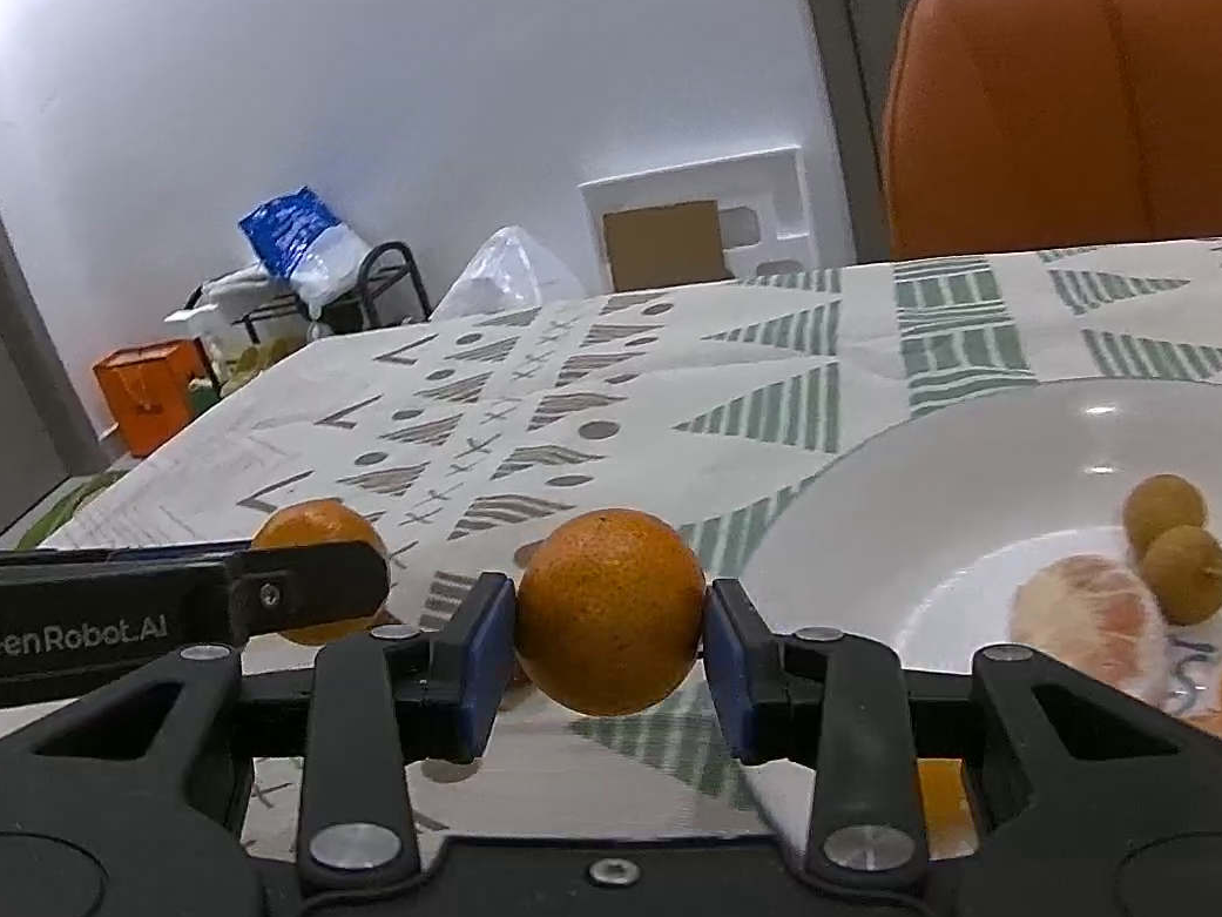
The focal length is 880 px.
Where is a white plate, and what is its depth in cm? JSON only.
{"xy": [912, 544], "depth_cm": 25.4}
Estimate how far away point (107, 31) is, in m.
2.01
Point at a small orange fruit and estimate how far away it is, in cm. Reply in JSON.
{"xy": [612, 592], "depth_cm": 13.1}
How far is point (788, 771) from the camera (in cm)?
16.1
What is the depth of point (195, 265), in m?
2.29
